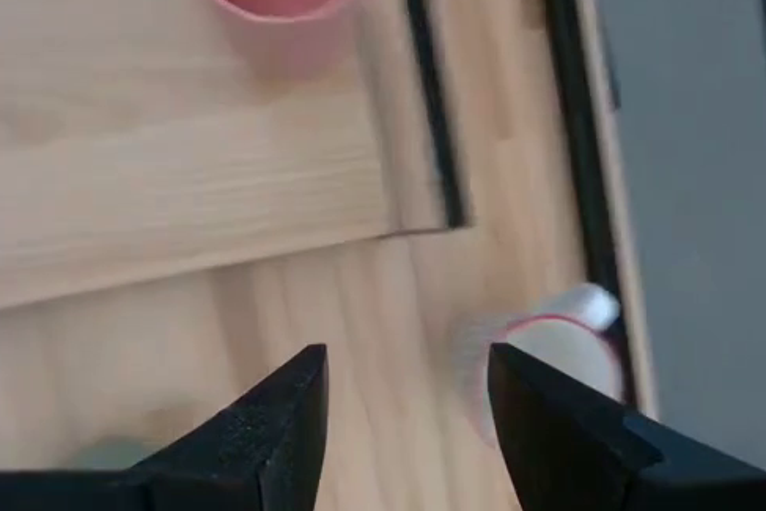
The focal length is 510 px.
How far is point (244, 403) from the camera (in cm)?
7.6
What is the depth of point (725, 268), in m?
1.332
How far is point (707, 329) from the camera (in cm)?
133.1
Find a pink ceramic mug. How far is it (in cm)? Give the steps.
Position in the image: (280, 33)
Edges: (228, 33), (353, 33)
Apparent span = 353 - 228 = 125 px
True span ≈ 7.9 cm
Distance from the camera = focal length × true span / apparent span = 510 × 7.9 / 125 = 32.2 cm
